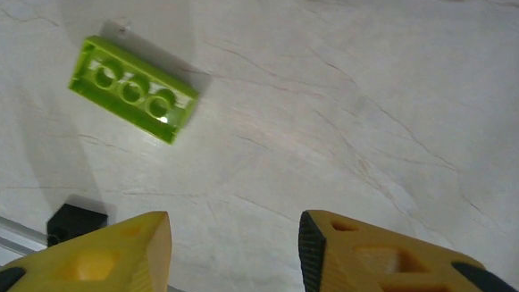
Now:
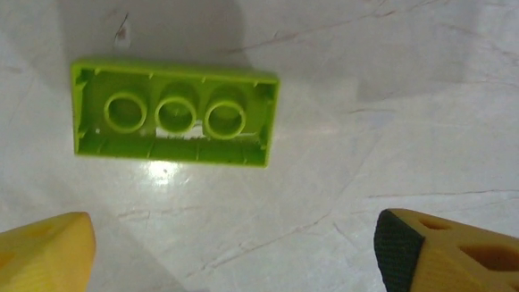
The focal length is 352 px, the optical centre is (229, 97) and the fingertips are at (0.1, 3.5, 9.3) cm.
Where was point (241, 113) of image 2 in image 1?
[168, 108]
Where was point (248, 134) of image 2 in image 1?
[168, 121]
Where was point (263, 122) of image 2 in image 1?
[179, 119]
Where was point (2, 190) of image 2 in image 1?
[19, 88]
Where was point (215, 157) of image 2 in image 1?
[143, 126]
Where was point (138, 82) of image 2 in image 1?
[118, 64]
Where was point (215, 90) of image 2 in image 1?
[159, 88]
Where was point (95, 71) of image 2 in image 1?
[95, 48]
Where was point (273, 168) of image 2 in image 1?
[180, 149]
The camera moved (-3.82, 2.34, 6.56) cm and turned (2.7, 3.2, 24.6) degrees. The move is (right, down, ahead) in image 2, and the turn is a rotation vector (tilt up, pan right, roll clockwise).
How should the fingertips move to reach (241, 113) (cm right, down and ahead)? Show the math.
Same point in image 1: (168, 108)
Lens distortion: small
With the camera's turn undone = (168, 108) rotated by (-2.7, -3.2, -24.6) degrees = (162, 153)
Disparity in x = 162 - 241 = -79 px
Pixels from centre = 162 - 229 = -67 px
Depth = (focal length · move right - pixels from centre · move ahead) / disparity = (352 · (-3.82) - (-67) · 6.56) / (-79) = (-1344.64 - (-439.52)) / (-79) = -905.12 / (-79) = 11.5 cm
Right of the camera = (x - centre x) · depth / focal length = (241 - 229) · 11.5 / 352 = 0.4 cm
Down from the camera = (y - centre y) · depth / focal length = (113 - 97) · 11.5 / 352 = 0.5 cm
Offset = (right, down, depth) - fingertips = (0.4, 0.5, 11.5) - (0.1, 3.5, 9.3) = (0.3, -3.0, 2.2) cm
Between the fingers? no
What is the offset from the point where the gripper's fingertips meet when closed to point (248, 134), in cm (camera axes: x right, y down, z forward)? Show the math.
Same point in image 1: (168, 121)
Lens distortion: small
With the camera's turn undone = (168, 121) rotated by (-2.7, -3.2, -24.6) degrees = (167, 165)
Disparity in x = 167 - 248 = -81 px
Pixels from centre = 167 - 229 = -62 px
Depth = (focal length · move right - pixels from centre · move ahead) / disparity = (352 · (-3.82) - (-62) · 6.56) / (-81) = (-1344.64 - (-406.72)) / (-81) = -937.92 / (-81) = 11.6 cm
Right of the camera = (x - centre x) · depth / focal length = (248 - 229) · 11.6 / 352 = 0.6 cm
Down from the camera = (y - centre y) · depth / focal length = (134 - 97) · 11.6 / 352 = 1.2 cm
Offset = (right, down, depth) - fingertips = (0.6, 1.2, 11.6) - (0.1, 3.5, 9.3) = (0.5, -2.3, 2.3) cm
Between the fingers? no
